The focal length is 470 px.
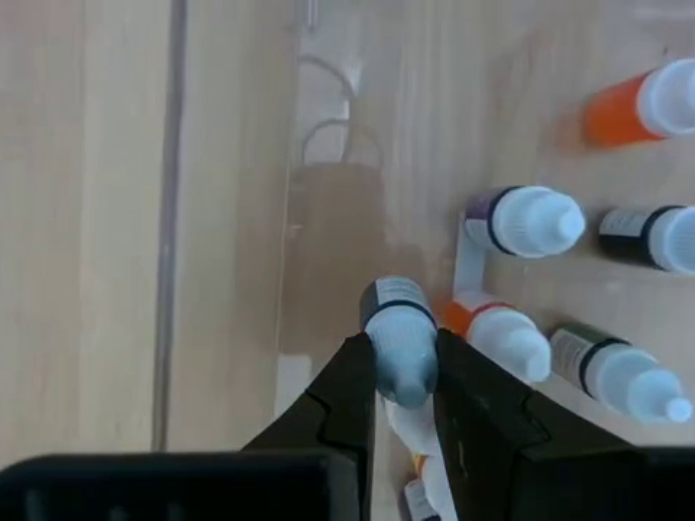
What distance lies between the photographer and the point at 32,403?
0.145 metres

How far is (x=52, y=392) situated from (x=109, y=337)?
0.083ft

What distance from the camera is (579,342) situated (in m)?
0.136

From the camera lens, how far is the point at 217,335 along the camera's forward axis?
144 millimetres

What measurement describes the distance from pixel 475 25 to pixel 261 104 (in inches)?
2.63

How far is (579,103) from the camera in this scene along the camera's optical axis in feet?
0.458

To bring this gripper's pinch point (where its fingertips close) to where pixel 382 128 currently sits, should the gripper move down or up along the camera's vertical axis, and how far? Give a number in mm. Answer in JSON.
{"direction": "up", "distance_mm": 59}

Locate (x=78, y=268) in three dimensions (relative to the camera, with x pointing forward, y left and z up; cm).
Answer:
(14.1, 8.0, -0.2)

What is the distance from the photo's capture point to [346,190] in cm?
14.0

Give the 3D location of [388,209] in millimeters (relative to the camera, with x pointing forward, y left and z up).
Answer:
(141, -12, 15)

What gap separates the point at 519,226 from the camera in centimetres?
10.5

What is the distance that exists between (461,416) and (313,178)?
0.085 meters

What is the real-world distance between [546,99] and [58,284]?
157 millimetres

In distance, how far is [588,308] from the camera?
147mm

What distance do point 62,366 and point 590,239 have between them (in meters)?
0.168

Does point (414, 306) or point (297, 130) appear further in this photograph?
point (297, 130)

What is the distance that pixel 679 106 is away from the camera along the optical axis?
105 mm

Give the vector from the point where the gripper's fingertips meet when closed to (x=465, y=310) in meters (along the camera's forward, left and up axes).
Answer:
(0.022, -0.021, 0.006)

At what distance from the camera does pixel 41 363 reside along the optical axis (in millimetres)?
144

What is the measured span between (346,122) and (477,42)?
45 millimetres

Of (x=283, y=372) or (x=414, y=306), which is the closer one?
(x=414, y=306)

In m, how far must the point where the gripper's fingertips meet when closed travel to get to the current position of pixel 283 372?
0.051

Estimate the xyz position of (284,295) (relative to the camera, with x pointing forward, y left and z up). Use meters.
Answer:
(0.143, 0.019, -0.011)

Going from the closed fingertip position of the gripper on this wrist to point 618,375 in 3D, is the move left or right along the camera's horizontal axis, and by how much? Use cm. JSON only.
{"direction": "right", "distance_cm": 5.7}

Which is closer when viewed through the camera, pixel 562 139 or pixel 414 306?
pixel 414 306
